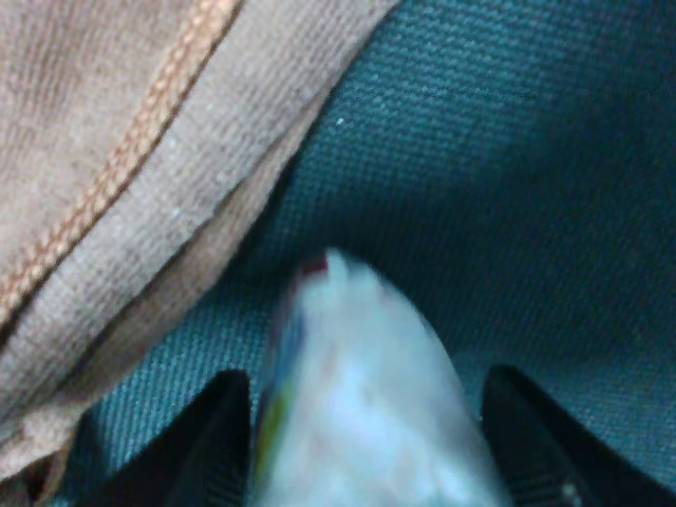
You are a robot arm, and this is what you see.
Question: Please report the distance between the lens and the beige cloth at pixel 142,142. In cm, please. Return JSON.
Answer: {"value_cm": 9.5}

